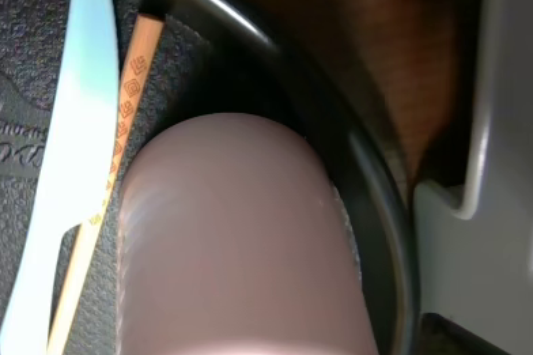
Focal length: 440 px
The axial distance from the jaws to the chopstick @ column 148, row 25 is 6 centimetres.
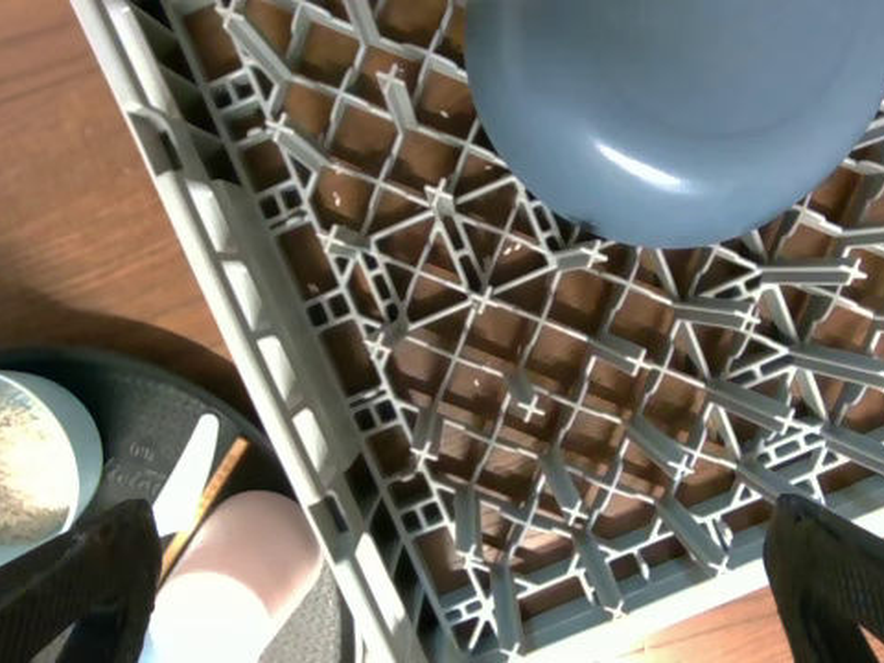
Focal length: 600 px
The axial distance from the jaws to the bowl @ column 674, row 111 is 19 centimetres.
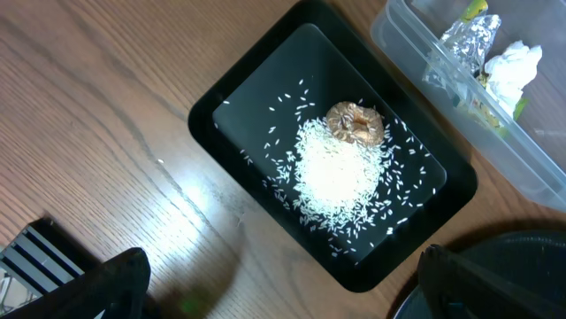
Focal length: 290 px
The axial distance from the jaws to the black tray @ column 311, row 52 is 27 centimetres.
